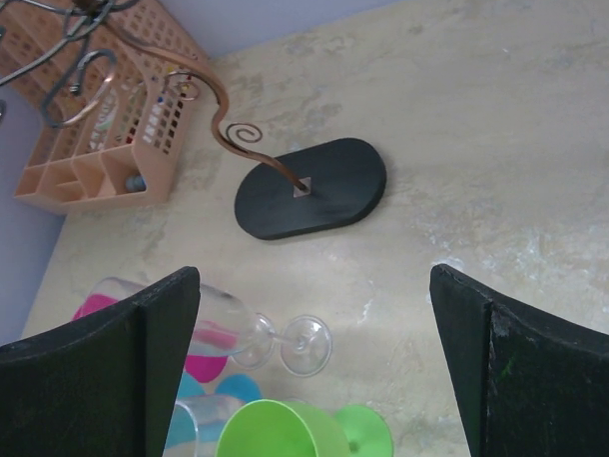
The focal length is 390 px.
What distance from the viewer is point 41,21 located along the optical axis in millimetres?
671

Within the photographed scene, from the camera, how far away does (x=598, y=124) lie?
388 millimetres

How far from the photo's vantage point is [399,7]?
585 millimetres

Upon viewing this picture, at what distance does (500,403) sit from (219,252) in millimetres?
513

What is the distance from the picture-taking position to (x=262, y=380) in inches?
18.35

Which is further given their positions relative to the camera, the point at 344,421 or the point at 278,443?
the point at 344,421

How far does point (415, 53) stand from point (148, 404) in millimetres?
554

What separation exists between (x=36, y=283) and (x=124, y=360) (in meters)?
0.86

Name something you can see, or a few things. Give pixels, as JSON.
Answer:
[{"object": "clear glass", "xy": [240, 325]}]

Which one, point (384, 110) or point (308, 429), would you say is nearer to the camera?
point (308, 429)

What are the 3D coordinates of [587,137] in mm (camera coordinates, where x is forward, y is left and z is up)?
(389, -290, 93)

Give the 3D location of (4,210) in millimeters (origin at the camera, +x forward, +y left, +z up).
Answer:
(757, 573, 34)

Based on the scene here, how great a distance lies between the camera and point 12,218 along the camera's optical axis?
76.6cm

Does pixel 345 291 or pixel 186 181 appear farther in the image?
pixel 186 181

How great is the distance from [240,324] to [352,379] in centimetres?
15.8

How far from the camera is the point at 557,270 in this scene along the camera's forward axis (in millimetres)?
359

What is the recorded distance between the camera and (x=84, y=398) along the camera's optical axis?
0.254 ft

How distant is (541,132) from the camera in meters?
0.41
